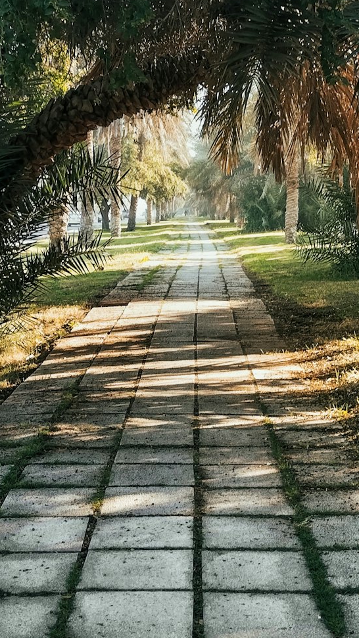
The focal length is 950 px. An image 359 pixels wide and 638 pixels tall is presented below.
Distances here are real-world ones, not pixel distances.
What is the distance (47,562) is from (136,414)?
248 cm

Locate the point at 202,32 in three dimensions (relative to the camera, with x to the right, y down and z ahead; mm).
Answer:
(187, -2373, 7711)

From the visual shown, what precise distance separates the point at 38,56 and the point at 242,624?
9.08 ft

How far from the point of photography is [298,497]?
456cm

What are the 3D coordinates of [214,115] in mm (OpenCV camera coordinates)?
(299, -1728, 7991)

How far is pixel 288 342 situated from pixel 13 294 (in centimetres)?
263

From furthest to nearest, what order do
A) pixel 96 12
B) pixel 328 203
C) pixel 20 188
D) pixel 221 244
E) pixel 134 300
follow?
1. pixel 221 244
2. pixel 328 203
3. pixel 134 300
4. pixel 20 188
5. pixel 96 12

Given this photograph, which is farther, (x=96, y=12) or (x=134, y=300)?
(x=134, y=300)

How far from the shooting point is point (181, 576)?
3.69 meters

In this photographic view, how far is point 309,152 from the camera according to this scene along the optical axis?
38.4 feet

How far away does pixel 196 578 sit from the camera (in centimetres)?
367

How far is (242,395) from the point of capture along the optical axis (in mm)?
6838

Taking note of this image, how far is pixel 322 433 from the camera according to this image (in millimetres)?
5732

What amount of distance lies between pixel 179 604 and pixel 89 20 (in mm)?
3655

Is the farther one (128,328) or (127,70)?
(128,328)

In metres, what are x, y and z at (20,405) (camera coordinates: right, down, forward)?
(-1.07, 0.57, 6.54)

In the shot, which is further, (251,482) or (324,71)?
(324,71)

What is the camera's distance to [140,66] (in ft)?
25.4

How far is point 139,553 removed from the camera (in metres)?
3.92

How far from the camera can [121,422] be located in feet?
19.9

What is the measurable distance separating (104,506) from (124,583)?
86 cm

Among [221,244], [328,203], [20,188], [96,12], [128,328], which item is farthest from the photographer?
[221,244]

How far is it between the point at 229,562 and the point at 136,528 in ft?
1.75
